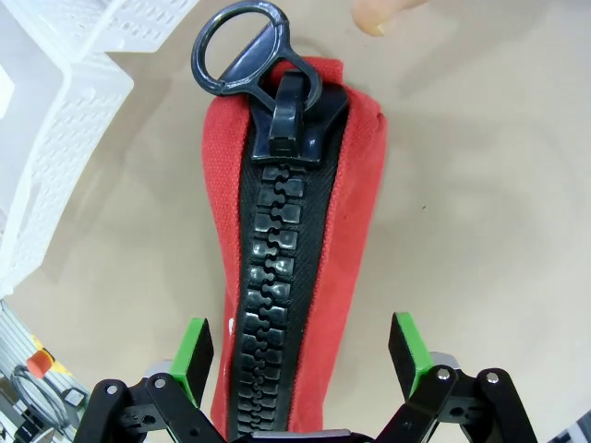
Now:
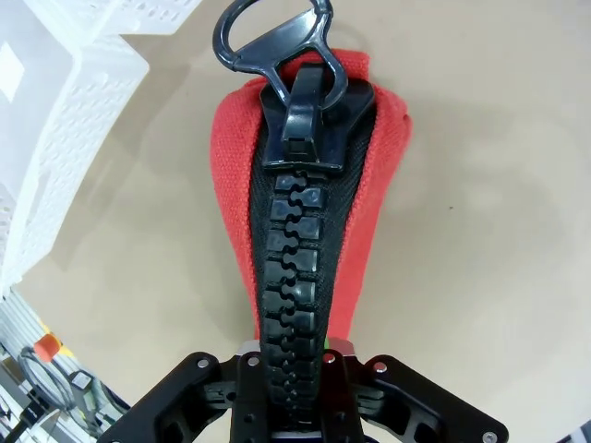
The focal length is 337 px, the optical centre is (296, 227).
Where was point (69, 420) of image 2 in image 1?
[64, 439]
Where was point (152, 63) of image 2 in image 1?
[137, 78]
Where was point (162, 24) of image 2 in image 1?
[145, 42]
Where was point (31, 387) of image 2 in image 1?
[26, 407]
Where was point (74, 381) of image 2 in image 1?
[67, 398]
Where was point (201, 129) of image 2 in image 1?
[184, 142]
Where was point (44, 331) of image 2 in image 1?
[36, 348]
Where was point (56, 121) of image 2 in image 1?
[47, 134]
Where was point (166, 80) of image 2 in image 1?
[150, 96]
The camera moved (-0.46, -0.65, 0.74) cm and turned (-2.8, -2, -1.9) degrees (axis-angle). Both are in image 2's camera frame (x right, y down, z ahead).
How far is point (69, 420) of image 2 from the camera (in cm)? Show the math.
Same point in image 1: (64, 439)
Lens distortion: too large to triangulate
Depth by eye ≈ 65.5 cm
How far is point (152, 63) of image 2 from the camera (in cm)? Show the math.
Same point in image 1: (137, 78)
Lens distortion: too large to triangulate
Depth by eye ≈ 17.3 cm
